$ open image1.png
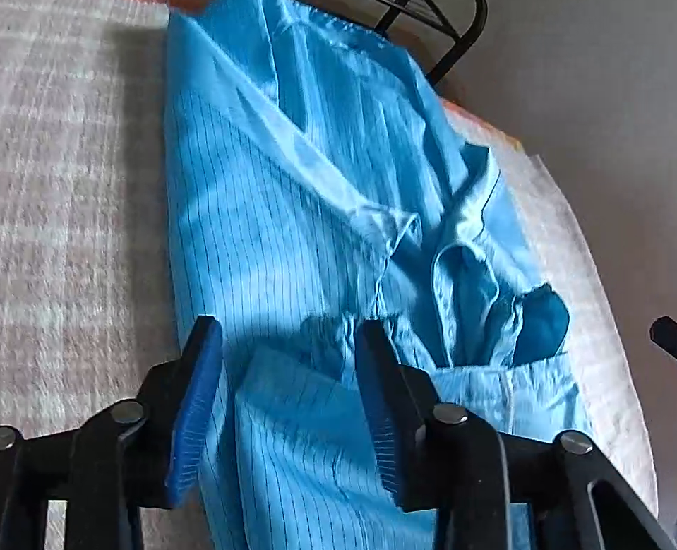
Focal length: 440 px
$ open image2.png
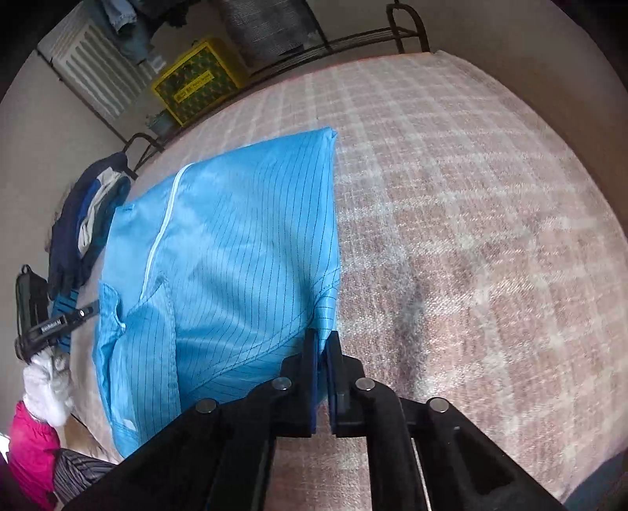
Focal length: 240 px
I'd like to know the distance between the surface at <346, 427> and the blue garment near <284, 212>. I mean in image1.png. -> Approximately 11.6 centimetres.
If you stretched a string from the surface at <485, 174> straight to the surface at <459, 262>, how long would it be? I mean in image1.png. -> Approximately 14.2 centimetres.
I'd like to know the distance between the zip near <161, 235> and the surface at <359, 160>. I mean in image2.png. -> Approximately 19.4 centimetres.
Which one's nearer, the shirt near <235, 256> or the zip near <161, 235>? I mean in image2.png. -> The shirt.
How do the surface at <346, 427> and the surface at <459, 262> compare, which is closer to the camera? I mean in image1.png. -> The surface at <346, 427>.
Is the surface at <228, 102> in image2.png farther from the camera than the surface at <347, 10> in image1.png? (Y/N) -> N.
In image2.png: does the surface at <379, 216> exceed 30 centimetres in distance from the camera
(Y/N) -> N.
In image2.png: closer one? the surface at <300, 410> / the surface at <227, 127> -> The surface at <300, 410>.
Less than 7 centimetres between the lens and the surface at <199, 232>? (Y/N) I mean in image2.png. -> N.
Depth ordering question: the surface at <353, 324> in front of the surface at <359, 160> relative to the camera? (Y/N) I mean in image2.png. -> Y.
